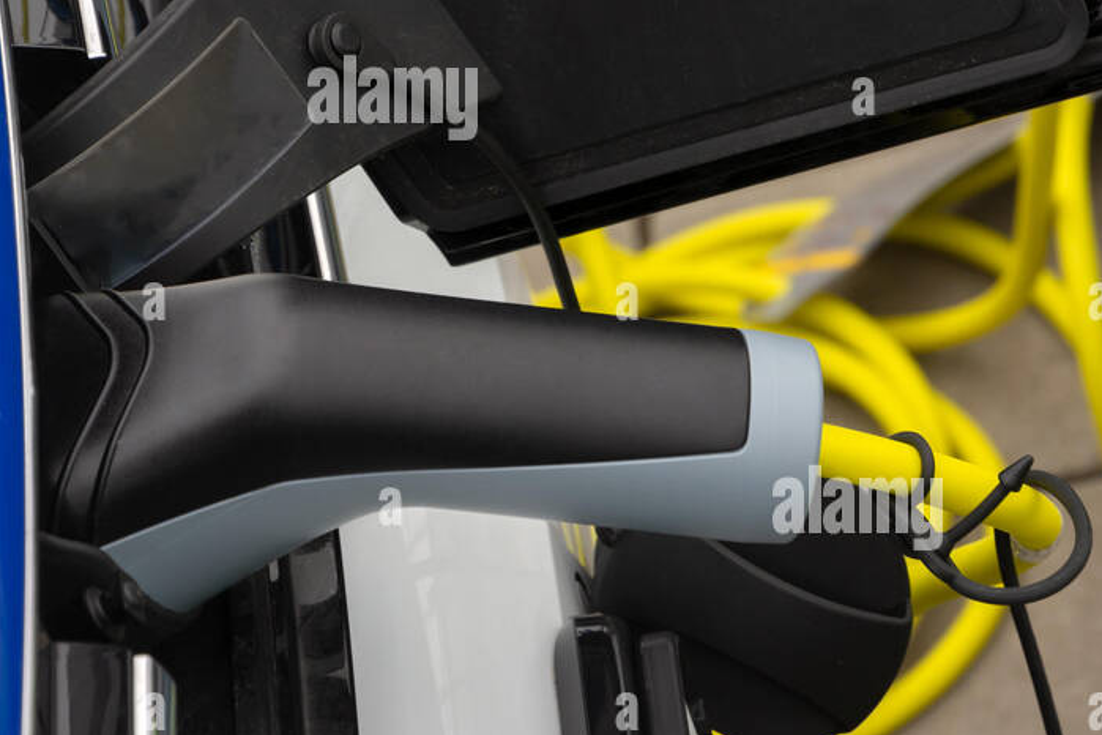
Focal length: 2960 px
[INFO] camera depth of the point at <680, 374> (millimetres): 586
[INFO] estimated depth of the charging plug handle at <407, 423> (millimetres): 578
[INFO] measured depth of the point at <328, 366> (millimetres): 578
